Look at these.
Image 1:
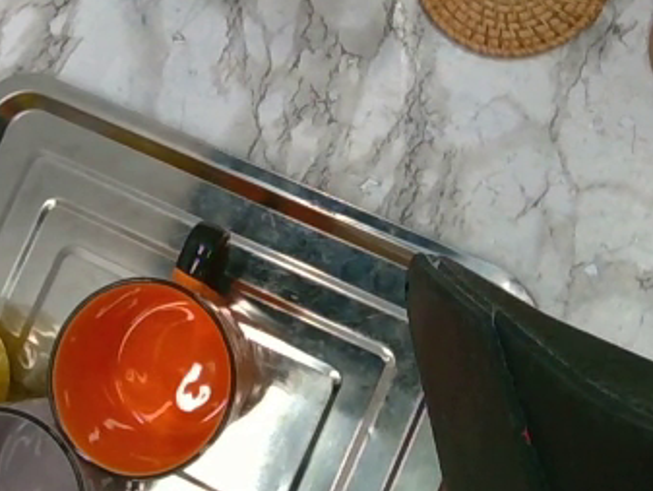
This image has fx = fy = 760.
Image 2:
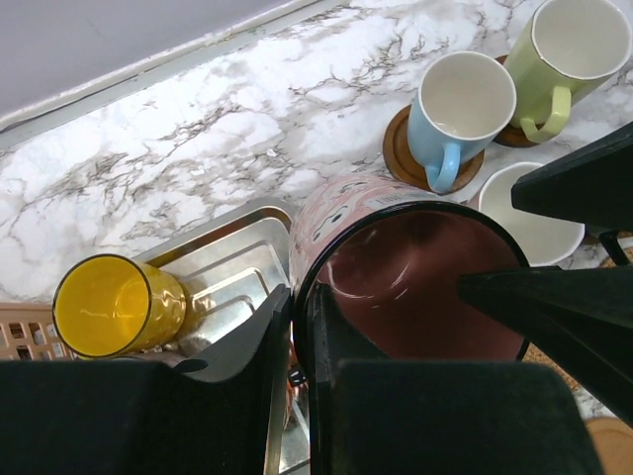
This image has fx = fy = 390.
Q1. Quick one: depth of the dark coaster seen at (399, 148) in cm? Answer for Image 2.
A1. 42.4

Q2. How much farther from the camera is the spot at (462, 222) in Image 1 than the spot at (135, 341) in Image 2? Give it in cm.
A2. 10.8

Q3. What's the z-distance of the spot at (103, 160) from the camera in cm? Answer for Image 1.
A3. 43.7

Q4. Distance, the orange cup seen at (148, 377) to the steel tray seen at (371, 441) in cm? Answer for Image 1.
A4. 12.3

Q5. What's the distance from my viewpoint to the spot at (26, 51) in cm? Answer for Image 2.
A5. 40.6

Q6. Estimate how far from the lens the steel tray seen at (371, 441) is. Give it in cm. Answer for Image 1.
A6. 41.9

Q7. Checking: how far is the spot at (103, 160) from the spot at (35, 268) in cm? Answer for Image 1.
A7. 7.6

